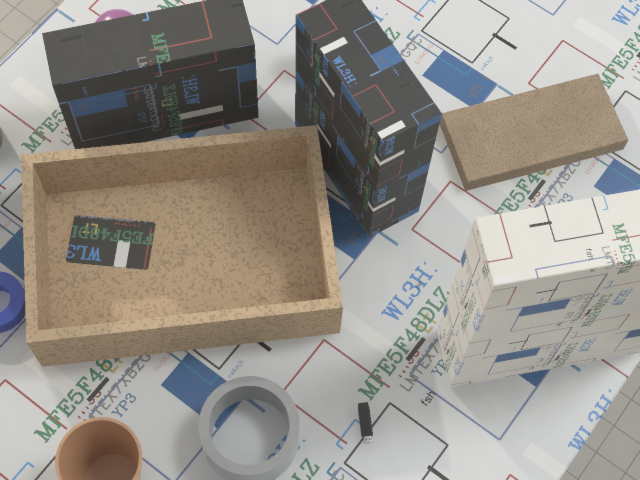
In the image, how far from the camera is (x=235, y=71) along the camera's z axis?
1195mm

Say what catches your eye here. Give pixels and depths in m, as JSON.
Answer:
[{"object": "card", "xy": [110, 242], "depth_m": 1.227}]

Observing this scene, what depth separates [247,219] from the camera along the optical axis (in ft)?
4.073

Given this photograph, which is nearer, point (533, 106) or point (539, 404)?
point (539, 404)

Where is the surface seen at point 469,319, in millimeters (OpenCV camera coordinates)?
(131, 69, 1030)

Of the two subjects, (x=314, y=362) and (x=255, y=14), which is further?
(x=255, y=14)

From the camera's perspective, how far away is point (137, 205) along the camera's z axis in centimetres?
124.5

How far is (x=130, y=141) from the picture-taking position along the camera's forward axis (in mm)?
1268

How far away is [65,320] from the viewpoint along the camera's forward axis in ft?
3.911

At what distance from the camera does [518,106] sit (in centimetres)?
128.0

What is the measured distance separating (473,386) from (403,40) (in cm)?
41.0

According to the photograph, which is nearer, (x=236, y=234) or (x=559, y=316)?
(x=559, y=316)

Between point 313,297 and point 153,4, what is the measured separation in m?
0.402

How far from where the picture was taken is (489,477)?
114.1 cm

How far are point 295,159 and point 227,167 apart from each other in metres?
0.072

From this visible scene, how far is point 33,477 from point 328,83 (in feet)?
1.543

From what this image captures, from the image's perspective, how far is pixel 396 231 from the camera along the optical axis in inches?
48.94

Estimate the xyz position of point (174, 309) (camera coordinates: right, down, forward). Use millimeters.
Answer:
(-148, 71, 1199)
